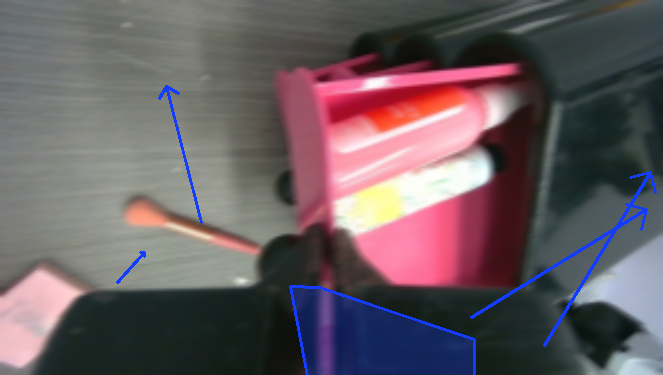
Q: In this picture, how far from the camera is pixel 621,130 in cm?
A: Depth: 18.4 cm.
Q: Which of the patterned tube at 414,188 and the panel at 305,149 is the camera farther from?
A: My answer is the patterned tube.
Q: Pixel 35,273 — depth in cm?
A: Roughly 23.7 cm.
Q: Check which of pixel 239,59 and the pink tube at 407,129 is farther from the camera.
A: Pixel 239,59, by depth.
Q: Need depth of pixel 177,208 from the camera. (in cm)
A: Close to 27.4 cm.
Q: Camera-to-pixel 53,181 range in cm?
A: Roughly 22.9 cm from the viewpoint.
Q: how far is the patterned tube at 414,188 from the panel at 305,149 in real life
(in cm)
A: ~6.9 cm
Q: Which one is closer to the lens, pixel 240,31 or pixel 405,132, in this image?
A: Looks like pixel 405,132.
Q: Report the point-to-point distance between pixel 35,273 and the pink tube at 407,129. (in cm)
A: About 27.4 cm, straight-line.
